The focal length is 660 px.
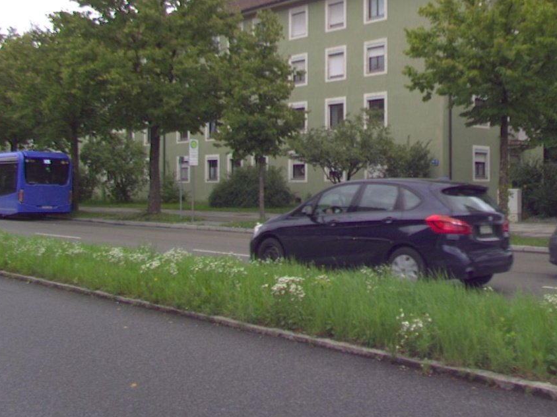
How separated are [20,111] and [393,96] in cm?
1945

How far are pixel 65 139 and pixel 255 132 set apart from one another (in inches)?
689

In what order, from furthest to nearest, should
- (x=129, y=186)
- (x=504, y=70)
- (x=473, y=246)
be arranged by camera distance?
1. (x=129, y=186)
2. (x=504, y=70)
3. (x=473, y=246)

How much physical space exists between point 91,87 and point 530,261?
28.5m

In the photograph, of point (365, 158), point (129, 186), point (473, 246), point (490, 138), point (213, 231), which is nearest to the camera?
point (473, 246)

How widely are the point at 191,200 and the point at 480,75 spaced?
114 ft

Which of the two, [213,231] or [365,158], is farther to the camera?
[365,158]

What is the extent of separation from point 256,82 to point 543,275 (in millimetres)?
19091

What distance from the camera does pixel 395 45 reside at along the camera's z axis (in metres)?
34.6

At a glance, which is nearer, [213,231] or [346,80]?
[213,231]

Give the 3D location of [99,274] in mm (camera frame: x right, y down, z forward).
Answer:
(-2290, 828, 9139)

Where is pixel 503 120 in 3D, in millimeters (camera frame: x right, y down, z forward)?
(6086, -2307, 17051)

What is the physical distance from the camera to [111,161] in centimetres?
4840

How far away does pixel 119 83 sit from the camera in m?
26.7

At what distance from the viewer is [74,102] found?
32858 mm

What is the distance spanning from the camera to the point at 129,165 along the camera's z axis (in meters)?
50.3

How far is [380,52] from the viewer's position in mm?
35691

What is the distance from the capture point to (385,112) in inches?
1388

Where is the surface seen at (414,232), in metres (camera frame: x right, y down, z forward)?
(1.73, 0.30, 8.21)

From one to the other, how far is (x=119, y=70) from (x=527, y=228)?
22.5 m

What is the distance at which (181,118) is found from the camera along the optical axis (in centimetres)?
2855

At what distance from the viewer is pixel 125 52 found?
3041 cm
